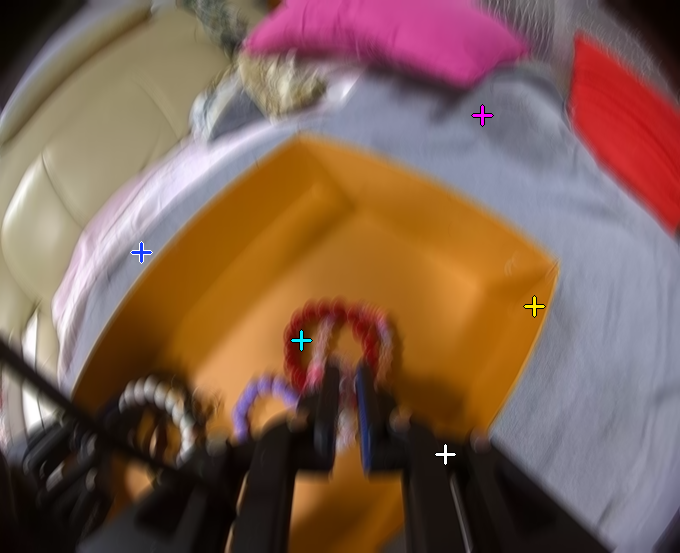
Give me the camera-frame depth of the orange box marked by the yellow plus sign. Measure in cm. 11.5 centimeters
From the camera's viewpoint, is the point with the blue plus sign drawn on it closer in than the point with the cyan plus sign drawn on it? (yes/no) no
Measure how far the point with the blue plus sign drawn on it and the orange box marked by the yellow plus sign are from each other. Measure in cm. 36.6 centimeters
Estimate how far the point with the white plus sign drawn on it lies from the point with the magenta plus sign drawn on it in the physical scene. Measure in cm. 36.3 centimeters
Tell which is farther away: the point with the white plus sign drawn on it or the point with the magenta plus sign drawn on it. the point with the magenta plus sign drawn on it
